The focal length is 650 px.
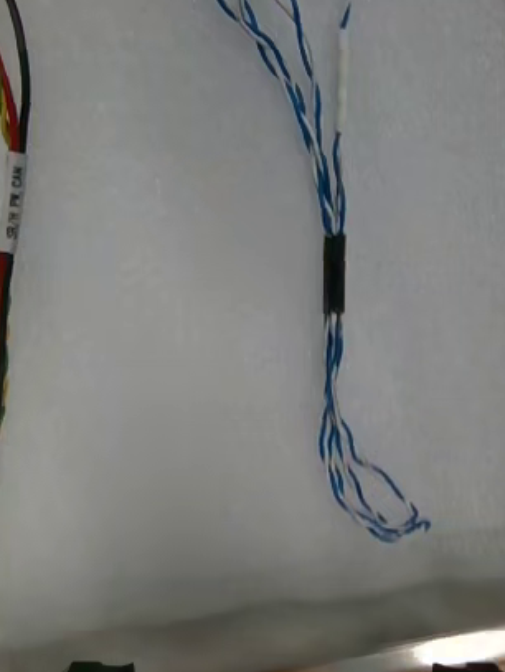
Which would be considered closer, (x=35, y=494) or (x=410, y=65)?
(x=410, y=65)

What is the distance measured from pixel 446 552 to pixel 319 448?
0.05m

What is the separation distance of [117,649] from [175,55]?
158 mm

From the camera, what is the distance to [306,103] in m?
0.16

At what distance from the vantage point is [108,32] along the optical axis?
0.16 m

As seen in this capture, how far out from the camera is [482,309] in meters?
0.17

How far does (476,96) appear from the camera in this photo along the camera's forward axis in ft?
0.52

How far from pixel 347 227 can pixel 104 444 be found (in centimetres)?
8.7

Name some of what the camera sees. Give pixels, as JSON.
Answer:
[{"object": "blue-white cable", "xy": [334, 269]}]

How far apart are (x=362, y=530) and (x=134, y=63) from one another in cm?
13.7

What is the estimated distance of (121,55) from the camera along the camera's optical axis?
157mm

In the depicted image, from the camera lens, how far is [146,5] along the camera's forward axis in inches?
6.08

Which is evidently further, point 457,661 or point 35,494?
point 35,494

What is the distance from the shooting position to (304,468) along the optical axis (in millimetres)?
180

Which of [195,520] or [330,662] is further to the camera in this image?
[195,520]

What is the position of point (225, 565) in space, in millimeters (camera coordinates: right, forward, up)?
(-8, 186, -67)

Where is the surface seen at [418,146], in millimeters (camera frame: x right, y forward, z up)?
(41, 161, 47)

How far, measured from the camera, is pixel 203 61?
15.7 cm
